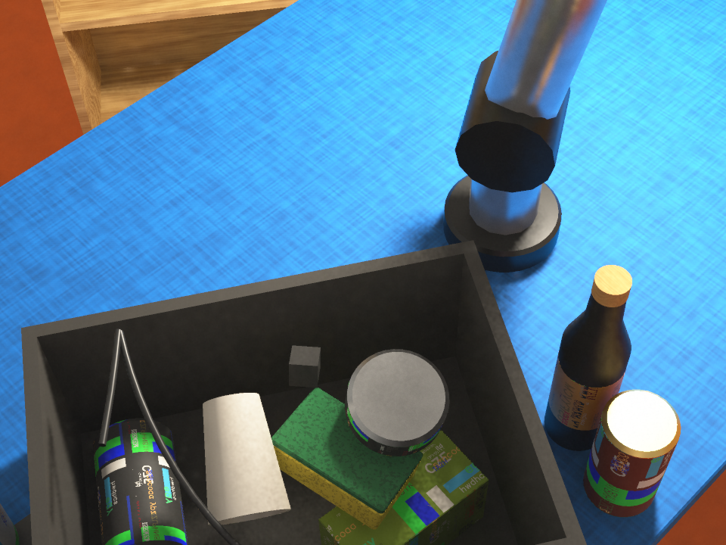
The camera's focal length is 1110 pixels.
If I'm looking through this camera, how far away is the bottle at x=590, y=362? (Unit: inches) 37.1 inches
What margin of depth does point x=296, y=394 have over the cup at x=240, y=461? (Unit: inches) 8.7 inches
Based on this photo, what's the distance between the cup at x=240, y=461 and the can at x=631, y=452? (Unit: inches) 12.6 inches
